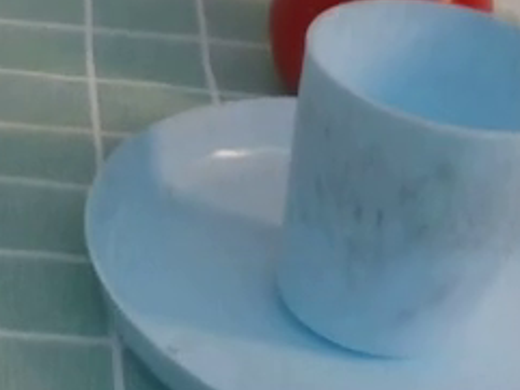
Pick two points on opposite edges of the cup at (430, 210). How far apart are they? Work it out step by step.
True span ≈ 10.3 cm
Endpoints: (409, 353), (462, 6)
Span in the image = √((462 - 409)² + (353 - 6)²) = 351 px
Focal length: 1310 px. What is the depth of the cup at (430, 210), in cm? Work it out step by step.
Distance = focal length · true span / span in the image = 1310 · 10.3 / 351 = 38.4 cm
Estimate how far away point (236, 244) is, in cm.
42.9
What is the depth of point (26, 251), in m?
0.419
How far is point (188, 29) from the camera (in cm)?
55.6
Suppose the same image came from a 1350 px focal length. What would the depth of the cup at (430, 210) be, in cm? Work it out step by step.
Distance = focal length · true span / span in the image = 1350 · 10.3 / 351 = 39.6 cm
